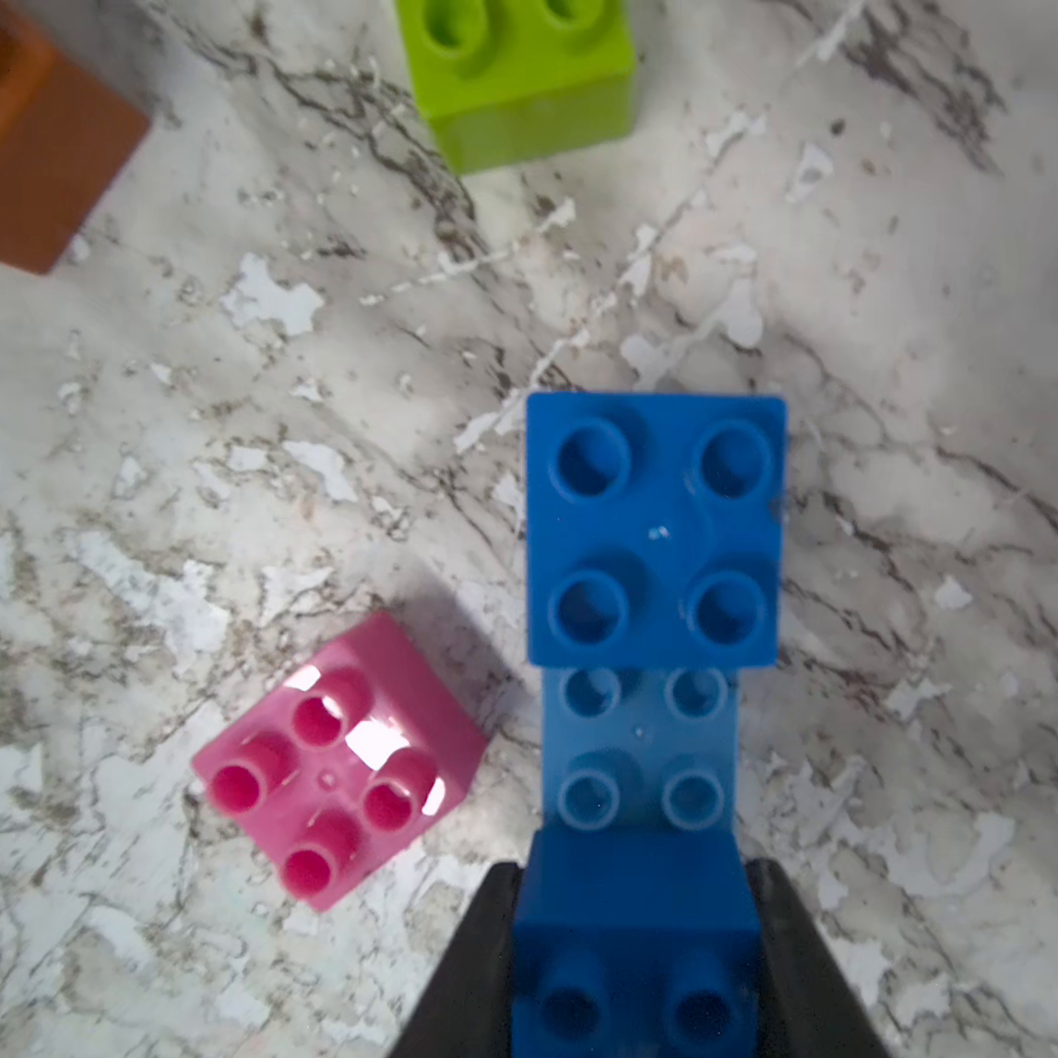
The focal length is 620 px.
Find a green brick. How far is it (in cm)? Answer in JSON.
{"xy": [524, 71], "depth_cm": 8.8}
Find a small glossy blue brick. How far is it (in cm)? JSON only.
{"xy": [653, 474], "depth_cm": 7.7}
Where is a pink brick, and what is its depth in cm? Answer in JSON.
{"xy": [333, 758], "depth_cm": 9.9}
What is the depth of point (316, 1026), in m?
0.125
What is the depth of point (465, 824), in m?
0.121
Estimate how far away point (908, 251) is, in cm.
11.0
